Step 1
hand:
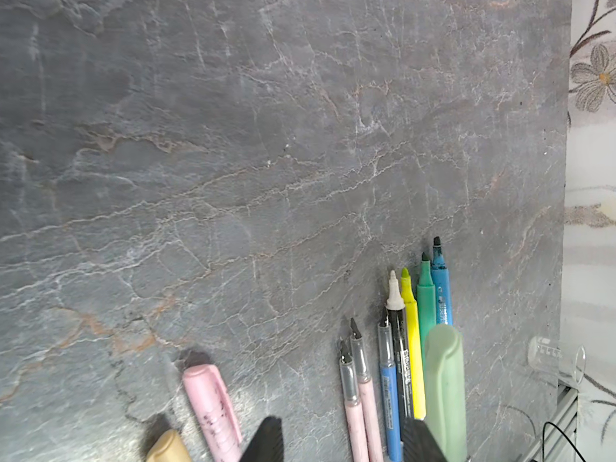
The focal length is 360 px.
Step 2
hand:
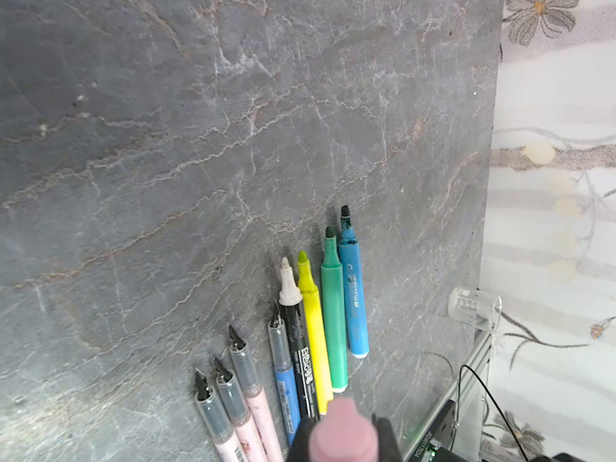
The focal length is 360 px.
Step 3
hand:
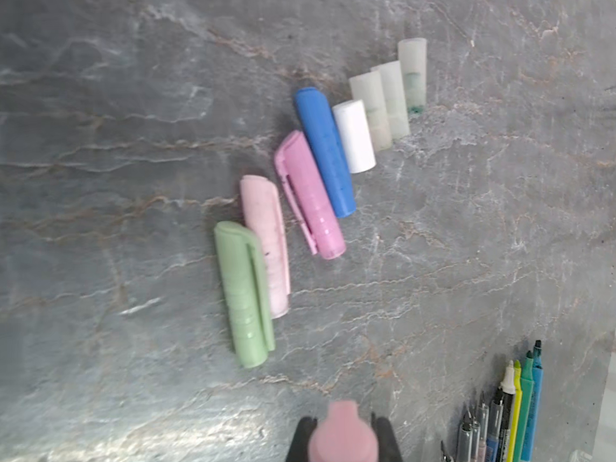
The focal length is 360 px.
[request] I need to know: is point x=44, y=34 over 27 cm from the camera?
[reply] No
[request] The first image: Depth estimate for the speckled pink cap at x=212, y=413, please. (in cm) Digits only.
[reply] 18.1
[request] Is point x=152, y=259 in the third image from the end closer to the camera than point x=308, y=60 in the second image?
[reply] Yes
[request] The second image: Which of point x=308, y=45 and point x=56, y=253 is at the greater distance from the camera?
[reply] point x=308, y=45
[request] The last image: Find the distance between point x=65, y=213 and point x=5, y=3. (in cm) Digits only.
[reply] 5.6
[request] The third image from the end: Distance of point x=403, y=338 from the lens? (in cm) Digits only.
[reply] 26.8
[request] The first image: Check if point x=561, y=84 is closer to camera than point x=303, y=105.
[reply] No
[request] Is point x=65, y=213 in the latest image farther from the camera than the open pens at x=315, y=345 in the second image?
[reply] No
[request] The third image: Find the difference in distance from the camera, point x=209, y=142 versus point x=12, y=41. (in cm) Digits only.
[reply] 3.4
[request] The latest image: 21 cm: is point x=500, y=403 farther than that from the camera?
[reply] Yes
